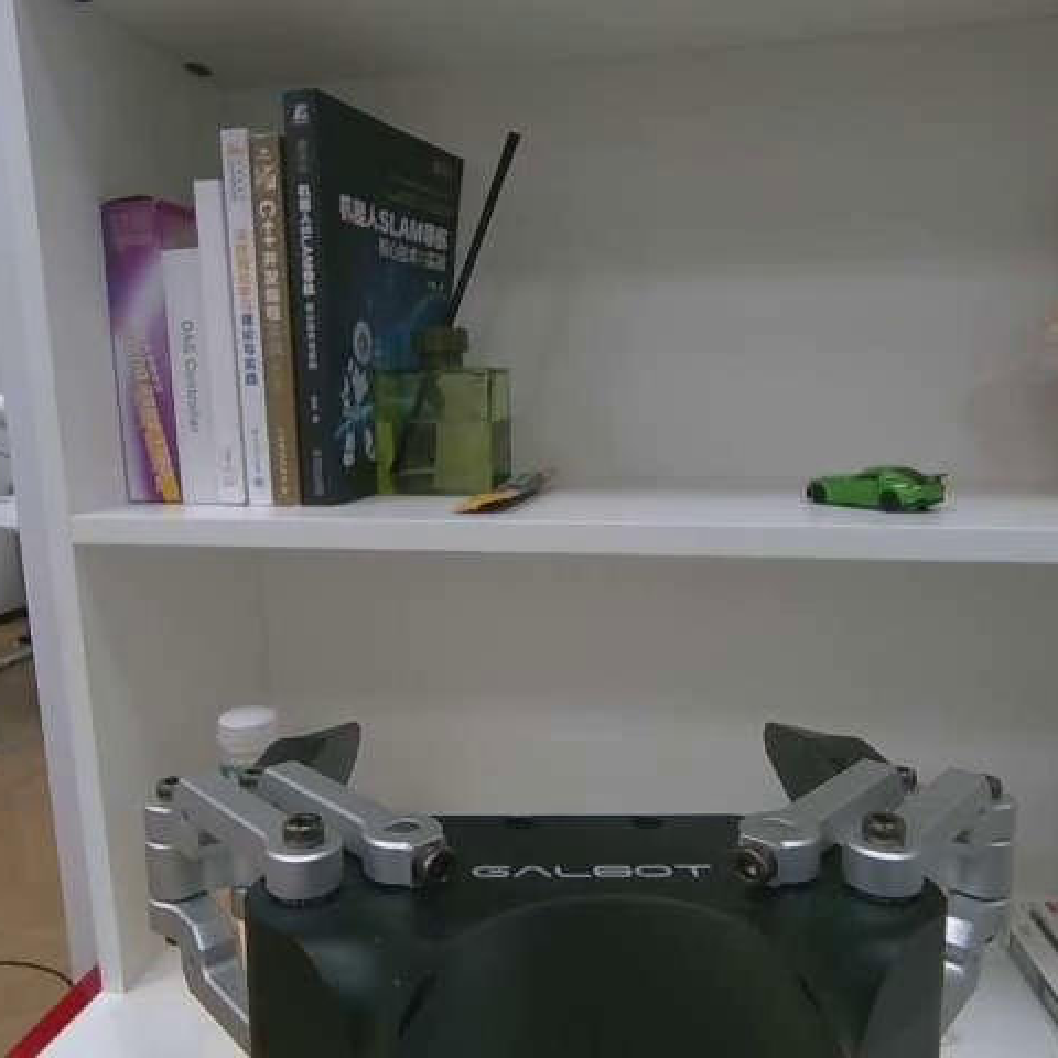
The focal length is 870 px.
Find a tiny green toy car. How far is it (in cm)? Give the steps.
Location: (873, 488)
Opposite edges: (805, 489), (946, 489)
Size in pixels = 946 − 805 = 141 px
Physical size ≈ 8.0 cm
Distance from the camera = focal length × physical size / size in pixels = 870 × 8.0 / 141 = 49.4 cm
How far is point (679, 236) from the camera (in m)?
0.67
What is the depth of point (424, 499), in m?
0.61
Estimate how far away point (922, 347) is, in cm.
65.0
